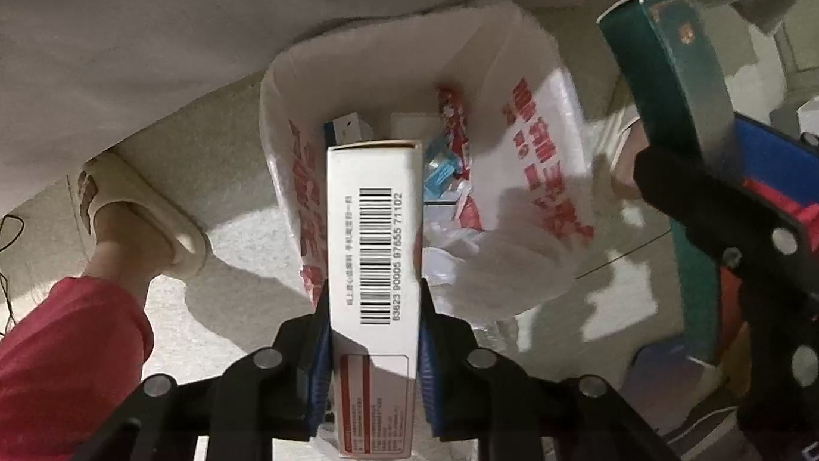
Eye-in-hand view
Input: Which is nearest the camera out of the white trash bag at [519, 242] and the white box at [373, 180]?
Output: the white box
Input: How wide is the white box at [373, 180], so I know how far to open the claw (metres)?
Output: 0.024 metres
